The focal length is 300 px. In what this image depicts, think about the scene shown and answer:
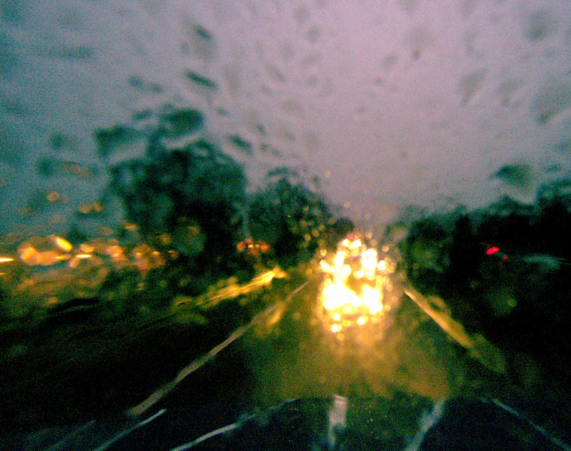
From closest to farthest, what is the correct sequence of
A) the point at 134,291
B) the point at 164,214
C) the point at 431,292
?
the point at 431,292
the point at 164,214
the point at 134,291

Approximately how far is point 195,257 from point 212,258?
19.4 inches

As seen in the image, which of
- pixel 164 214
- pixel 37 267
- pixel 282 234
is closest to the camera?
pixel 164 214

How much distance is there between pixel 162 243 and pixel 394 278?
954 centimetres

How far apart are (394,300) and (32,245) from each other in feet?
152

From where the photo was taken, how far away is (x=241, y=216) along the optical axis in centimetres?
1167

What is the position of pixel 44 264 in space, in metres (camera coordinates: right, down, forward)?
(-29.07, 5.12, 43.39)

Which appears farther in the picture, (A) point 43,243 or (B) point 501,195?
(B) point 501,195

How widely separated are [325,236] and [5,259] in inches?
1389

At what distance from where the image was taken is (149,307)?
1992 centimetres

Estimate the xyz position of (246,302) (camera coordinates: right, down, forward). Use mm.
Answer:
(-1004, 2159, 8575)

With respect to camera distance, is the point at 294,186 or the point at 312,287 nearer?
the point at 312,287

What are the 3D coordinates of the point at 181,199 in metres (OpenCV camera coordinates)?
(-3.28, -0.81, 10.75)

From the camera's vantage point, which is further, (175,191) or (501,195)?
(501,195)

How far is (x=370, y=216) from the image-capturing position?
136ft

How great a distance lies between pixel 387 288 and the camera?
10428 mm

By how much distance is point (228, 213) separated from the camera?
9.79 meters

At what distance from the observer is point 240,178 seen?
469 inches

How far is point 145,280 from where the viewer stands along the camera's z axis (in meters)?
35.7

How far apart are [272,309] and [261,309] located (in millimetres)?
320

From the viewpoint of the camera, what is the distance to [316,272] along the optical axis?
18070mm

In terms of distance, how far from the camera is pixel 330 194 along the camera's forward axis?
35007mm

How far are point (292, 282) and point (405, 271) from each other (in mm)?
5963
